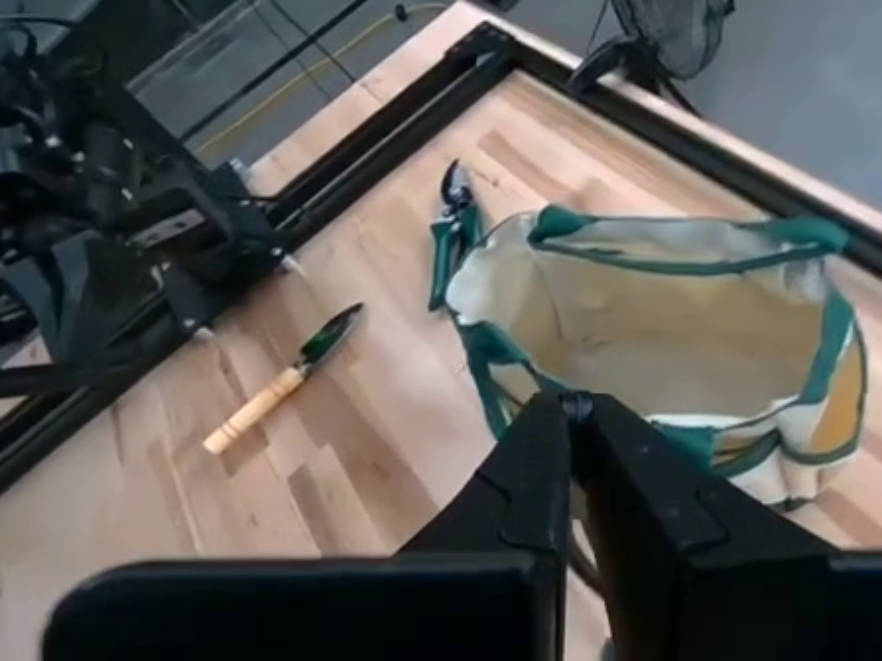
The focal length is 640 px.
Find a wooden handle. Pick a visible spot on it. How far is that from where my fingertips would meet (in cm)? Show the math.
Where the fingertips would meet: pixel (584, 415), depth ≈ 10.9 cm
Wooden handle: pixel (280, 388), depth ≈ 54.1 cm
Ahead = object depth − fingertip depth = 54.1 − 10.9 = 43.2 cm
Right of the fingertips ≈ -21.6 cm
Down from the fingertips ≈ 5.1 cm
Straight-line distance = √(ahead² + right² + down²) = √(43.2² + (-21.6)² + 5.1²) = 48.6 cm
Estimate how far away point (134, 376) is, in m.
0.63
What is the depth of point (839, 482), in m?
0.36
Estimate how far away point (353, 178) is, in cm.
65.7
